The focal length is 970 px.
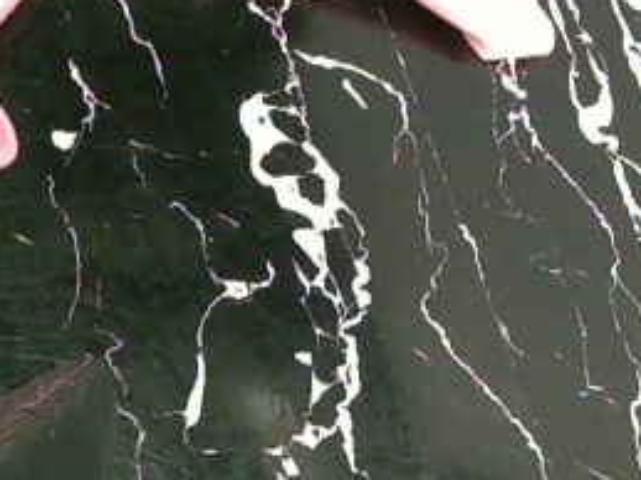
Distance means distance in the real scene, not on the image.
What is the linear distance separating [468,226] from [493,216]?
1.1 centimetres

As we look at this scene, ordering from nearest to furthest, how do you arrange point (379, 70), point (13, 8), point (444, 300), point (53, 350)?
1. point (53, 350)
2. point (13, 8)
3. point (444, 300)
4. point (379, 70)

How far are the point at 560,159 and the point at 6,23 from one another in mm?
180

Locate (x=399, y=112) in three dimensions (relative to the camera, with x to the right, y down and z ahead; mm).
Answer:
(25, -40, 302)

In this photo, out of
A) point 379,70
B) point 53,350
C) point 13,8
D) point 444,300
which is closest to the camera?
point 53,350

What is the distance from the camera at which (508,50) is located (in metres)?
0.329

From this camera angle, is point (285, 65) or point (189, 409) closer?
point (189, 409)

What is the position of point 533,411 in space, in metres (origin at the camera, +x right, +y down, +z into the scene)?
(0.064, 0.052, 0.284)

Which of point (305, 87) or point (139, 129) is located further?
point (305, 87)

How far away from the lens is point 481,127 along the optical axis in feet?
1.038

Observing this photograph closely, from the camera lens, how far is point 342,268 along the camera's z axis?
27.3 cm

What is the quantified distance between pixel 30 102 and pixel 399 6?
5.03 inches

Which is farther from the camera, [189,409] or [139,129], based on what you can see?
[139,129]

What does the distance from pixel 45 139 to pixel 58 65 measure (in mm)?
22

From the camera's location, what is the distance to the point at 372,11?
313 millimetres

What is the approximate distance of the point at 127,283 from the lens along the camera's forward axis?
0.244m

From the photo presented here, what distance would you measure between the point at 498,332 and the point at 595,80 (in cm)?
11.6

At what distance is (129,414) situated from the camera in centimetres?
23.2

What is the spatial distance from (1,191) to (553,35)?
0.204 meters

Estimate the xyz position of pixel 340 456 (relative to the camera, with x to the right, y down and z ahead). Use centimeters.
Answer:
(0.5, 5.7, 25.2)

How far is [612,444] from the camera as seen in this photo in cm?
29.3

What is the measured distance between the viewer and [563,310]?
30.4 centimetres

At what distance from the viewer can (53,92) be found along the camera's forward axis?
25.4 centimetres
